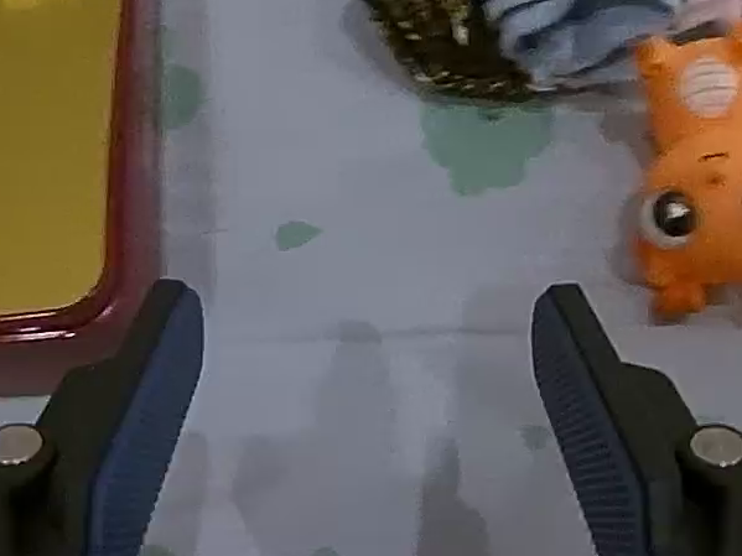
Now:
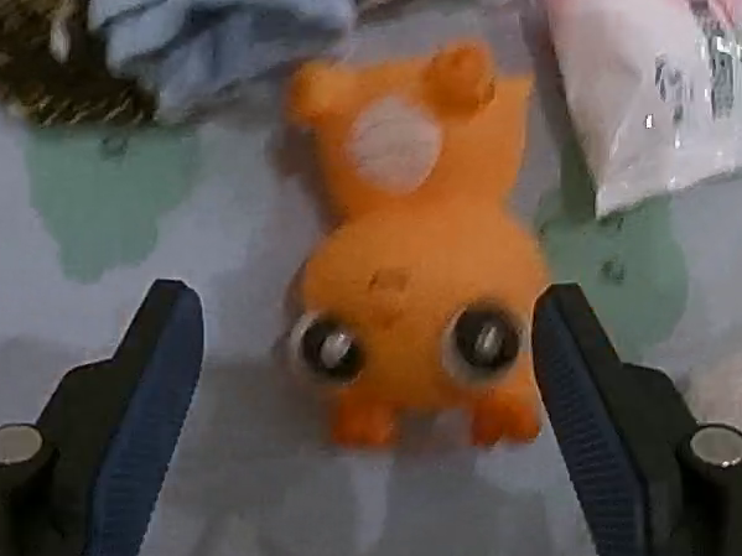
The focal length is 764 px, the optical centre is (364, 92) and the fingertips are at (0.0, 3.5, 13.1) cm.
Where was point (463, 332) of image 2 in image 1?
out of view
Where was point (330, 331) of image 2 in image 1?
[671, 201]
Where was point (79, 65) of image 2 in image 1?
[474, 49]
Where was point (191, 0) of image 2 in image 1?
out of view
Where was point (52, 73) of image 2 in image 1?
[451, 55]
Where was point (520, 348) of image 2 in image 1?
out of view
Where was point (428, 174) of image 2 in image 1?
[731, 104]
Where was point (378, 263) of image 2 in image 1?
[704, 152]
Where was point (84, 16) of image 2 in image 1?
[481, 15]
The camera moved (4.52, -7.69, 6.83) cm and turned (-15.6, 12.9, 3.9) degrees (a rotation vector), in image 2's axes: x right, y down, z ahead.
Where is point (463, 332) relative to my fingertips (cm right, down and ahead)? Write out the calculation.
Same point in image 1: out of view, so can't triangulate
Estimated depth ~ 13.3 cm
Right of the camera ~ 1.8 cm
Down from the camera ~ 4.4 cm
Offset = (right, down, depth) - fingertips = (1.8, 4.4, 13.3) - (0.0, 3.5, 13.1) = (1.8, 0.9, 0.2) cm
If I closed now, would that point be between the fingertips? yes
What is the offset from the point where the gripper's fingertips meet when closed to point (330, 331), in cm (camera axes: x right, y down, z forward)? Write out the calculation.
Same point in image 1: (671, 201)
Lens distortion: noticeable, but triangulation still works here
Without the rotation = (671, 201) rotated by (15.6, -12.9, -3.9) degrees = (484, -24)
Shift in y = -24 - 331 = -355 px
Pixels from centre = -24 - 92 = -116 px
Depth = (focal length * move down - pixels from centre * move ahead) / shift = (764 * (-7.69) - (-116) * 6.83) / (-355) = (-5875.16 - (-792.28)) / (-355) = -5082.88 / (-355) = 14.3 cm
Right of the camera = (x - centre x) * depth / focal length = (330 - 364) * 14.3 / 764 = -0.6 cm
Down from the camera = (y - centre y) * depth / focal length = (331 - 92) * 14.3 / 764 = 4.5 cm
Offset = (right, down, depth) - fingertips = (-0.6, 4.5, 14.3) - (0.0, 3.5, 13.1) = (-0.6, 1.0, 1.2) cm
If I closed now, would that point be between the fingertips? maybe
